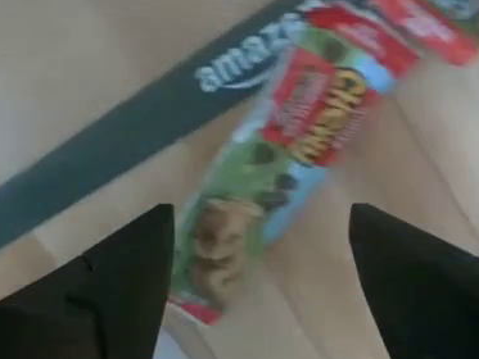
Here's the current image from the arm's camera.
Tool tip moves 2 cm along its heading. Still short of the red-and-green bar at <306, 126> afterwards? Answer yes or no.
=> yes
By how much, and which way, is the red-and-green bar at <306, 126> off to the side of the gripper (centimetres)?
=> right: 1.5 cm
